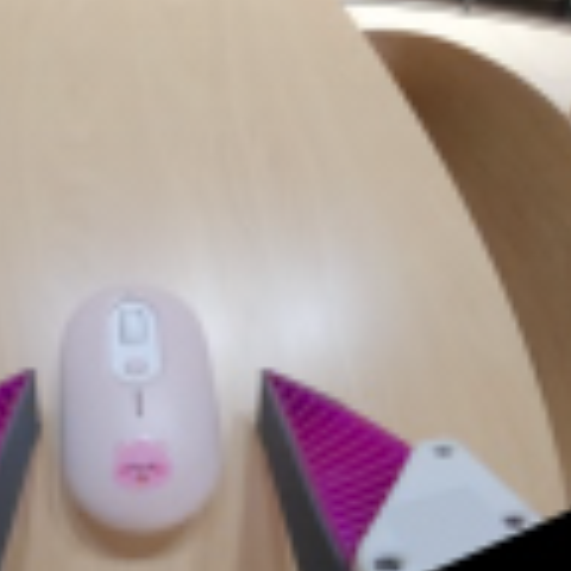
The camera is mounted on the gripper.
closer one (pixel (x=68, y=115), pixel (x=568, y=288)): pixel (x=68, y=115)
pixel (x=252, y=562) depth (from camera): 18.7 centimetres
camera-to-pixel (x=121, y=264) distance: 24.4 centimetres
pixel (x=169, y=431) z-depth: 17.2 centimetres
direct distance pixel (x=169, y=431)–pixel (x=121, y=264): 10.3 centimetres
